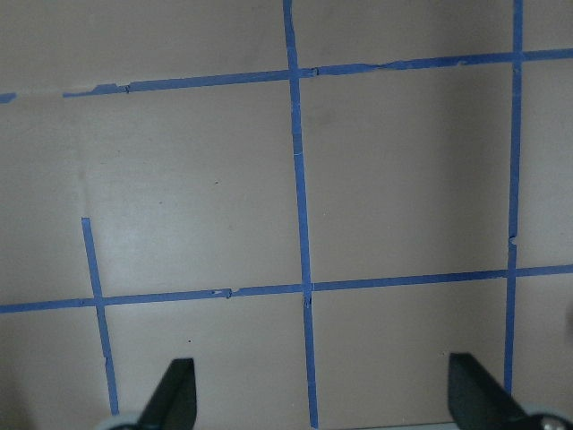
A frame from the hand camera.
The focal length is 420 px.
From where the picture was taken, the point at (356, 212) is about 47 centimetres away.
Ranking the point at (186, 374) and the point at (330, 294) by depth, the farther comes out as the point at (330, 294).
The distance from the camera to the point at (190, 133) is 46 centimetres.
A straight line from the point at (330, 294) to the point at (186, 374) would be 37 centimetres long.
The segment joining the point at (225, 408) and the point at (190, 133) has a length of 34 centimetres.
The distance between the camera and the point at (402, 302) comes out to 49 centimetres.
